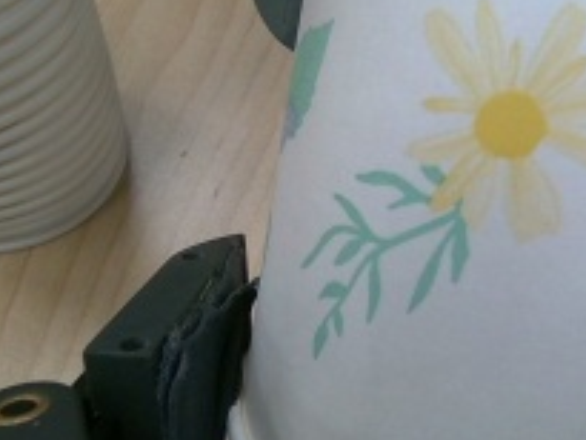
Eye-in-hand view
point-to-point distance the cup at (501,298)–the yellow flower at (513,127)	1.5cm
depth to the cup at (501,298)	5.4cm
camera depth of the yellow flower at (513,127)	5.3cm
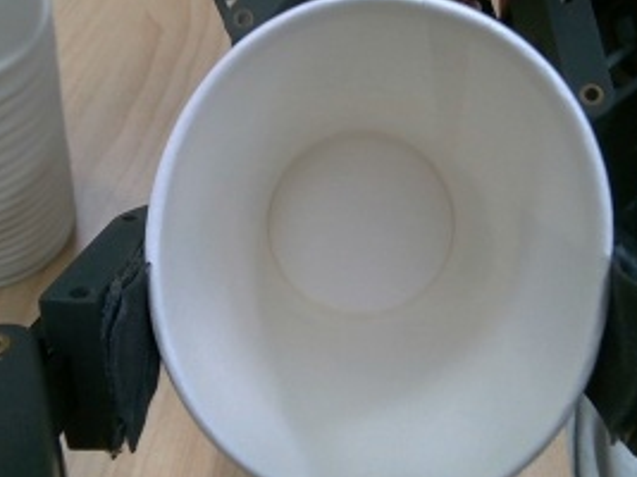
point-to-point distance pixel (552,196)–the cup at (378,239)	5.9cm
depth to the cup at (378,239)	14.4cm
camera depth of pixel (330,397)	10.1cm
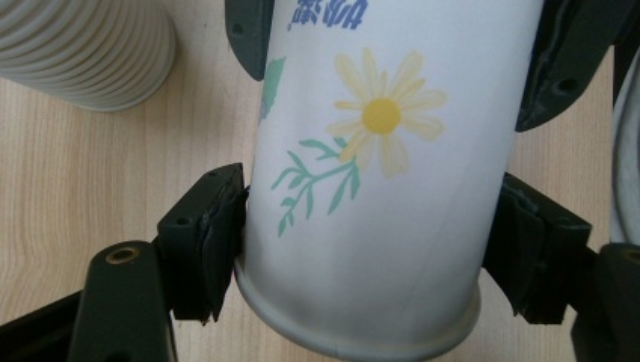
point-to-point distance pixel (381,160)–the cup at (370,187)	0.5cm
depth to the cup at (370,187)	5.4cm
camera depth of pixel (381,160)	5.3cm
